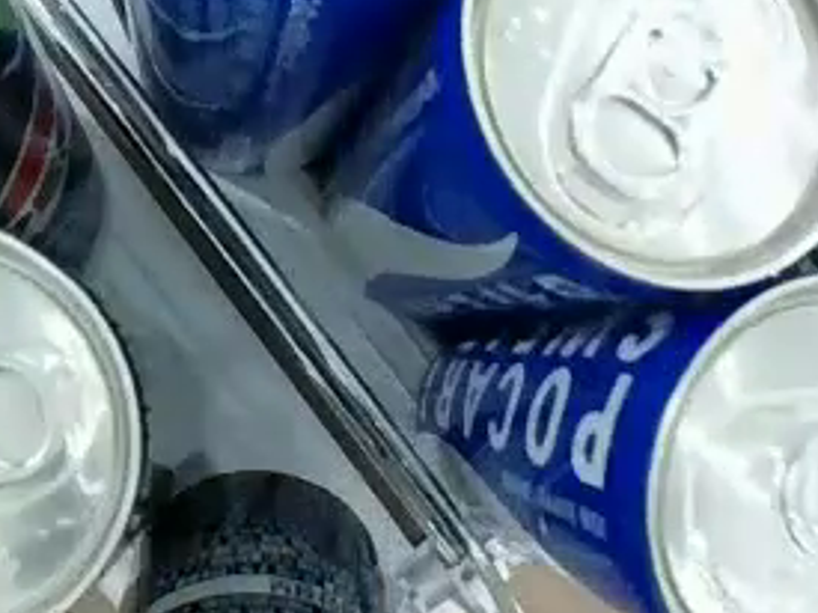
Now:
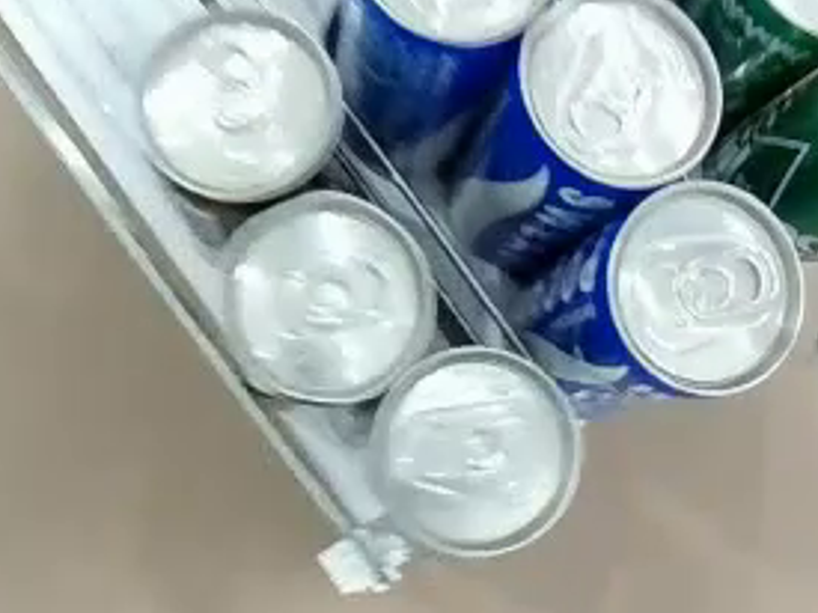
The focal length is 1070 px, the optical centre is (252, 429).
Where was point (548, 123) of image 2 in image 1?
[520, 144]
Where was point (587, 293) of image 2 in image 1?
[585, 478]
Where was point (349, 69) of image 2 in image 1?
[140, 20]
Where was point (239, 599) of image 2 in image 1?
out of view
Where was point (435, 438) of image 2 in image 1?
out of view
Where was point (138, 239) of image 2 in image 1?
out of view
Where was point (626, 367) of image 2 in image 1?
out of view
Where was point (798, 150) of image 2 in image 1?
out of view
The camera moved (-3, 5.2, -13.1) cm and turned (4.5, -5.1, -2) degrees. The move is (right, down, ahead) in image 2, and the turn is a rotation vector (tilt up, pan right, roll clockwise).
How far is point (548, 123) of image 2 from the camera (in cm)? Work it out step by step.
Match in image 1: (520, 144)
Lens distortion: too large to triangulate
Estimated depth ≈ 24.3 cm
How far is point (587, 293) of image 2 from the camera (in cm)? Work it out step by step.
Match in image 1: (585, 478)
Lens distortion: too large to triangulate
Estimated depth ≈ 25.8 cm
